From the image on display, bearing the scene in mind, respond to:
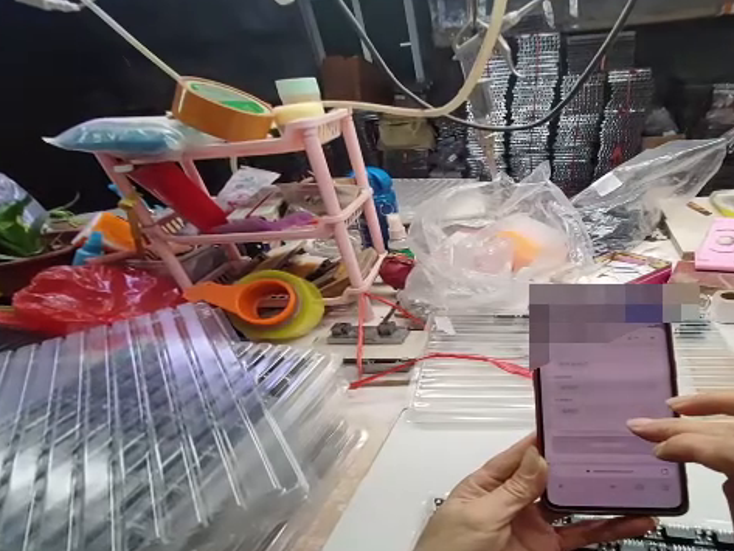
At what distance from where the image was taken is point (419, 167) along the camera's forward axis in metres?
3.675

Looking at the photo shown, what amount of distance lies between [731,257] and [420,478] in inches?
24.63

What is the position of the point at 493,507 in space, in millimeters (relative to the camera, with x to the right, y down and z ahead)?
(63, 155, 217)

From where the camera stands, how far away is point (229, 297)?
2.282ft

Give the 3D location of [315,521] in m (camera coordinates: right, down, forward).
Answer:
(-0.043, 0.268, 0.372)

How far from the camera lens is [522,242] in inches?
26.98

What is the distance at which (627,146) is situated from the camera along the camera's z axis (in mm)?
2906

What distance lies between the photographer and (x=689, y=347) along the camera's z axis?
488 millimetres

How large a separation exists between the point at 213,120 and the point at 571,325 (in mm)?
490

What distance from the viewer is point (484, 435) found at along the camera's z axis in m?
0.409

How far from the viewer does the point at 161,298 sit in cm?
76.8

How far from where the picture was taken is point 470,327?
580 millimetres

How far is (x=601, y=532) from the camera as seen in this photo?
0.718ft

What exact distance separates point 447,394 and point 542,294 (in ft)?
0.797

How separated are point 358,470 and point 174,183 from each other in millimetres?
504

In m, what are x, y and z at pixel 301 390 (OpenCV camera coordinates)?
(-0.051, 0.123, 0.385)
